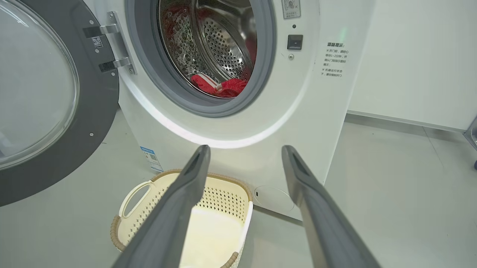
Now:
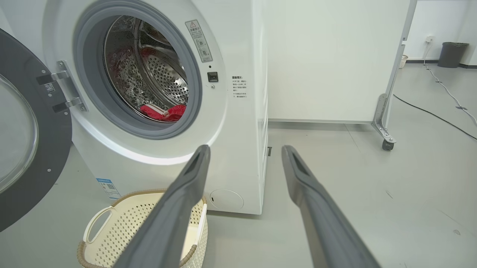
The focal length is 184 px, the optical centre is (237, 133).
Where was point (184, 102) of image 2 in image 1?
[236, 76]
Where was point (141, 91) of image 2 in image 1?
[192, 58]
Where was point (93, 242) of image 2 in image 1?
[128, 217]
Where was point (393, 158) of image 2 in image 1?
out of view
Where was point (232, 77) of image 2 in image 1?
[328, 44]
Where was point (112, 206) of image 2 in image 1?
[152, 181]
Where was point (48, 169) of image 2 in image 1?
[90, 134]
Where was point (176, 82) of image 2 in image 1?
[230, 51]
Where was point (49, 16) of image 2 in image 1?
out of view
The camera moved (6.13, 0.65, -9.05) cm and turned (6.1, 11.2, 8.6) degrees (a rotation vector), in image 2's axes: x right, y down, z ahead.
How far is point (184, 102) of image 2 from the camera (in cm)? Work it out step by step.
Same point in image 1: (236, 76)
Lens distortion: small
Without the rotation = (236, 76) rotated by (-6.1, -11.2, -8.6) degrees = (193, 99)
Disparity in x = 193 - 184 = 9 px, too small to triangulate
Estimated depth ≈ 78.4 cm
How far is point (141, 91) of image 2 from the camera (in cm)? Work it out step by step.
Same point in image 1: (192, 58)
Lens distortion: small
Without the rotation = (192, 58) rotated by (-6.1, -11.2, -8.6) degrees = (144, 86)
Disparity in y = 86 - 91 = -5 px, too small to triangulate
Estimated depth ≈ 69.9 cm
